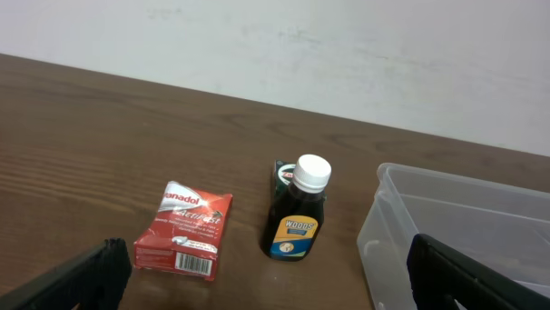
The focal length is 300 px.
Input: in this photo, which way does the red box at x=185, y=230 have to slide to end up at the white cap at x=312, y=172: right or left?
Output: right
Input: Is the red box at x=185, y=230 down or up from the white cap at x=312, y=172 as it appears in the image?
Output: down
